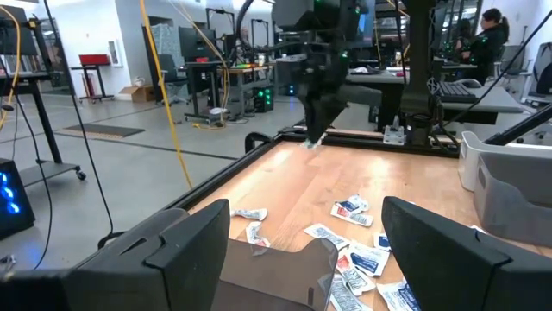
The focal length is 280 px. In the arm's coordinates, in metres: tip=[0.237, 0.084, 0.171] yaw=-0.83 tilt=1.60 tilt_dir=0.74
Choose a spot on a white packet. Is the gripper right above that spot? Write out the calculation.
White packet: pixel (319, 231)
Spot straight below the gripper: below the picture
Offset right in the picture ~ 0.044 m
Offset up in the picture ~ 0.245 m
Picture right, in the arm's axes = (cos(yaw), sin(yaw)) = (cos(-0.83), sin(-0.83)) = (0.675, -0.738)
Picture up, in the arm's axes = (-sin(yaw), cos(yaw)) = (0.738, 0.675)
Move = offset right * picture right + offset up * picture up = 0.044 * (0.675, -0.738) + 0.245 * (0.738, 0.675) = (0.211, 0.133) m
New position = tip + move = (0.237, 0.084) + (0.211, 0.133) = (0.448, 0.217) m
Distance to move = sqrt(0.211**2 + 0.133**2) = 0.249 m
Lined up (within 0.02 m)? 0.249 >= 0.02, so no
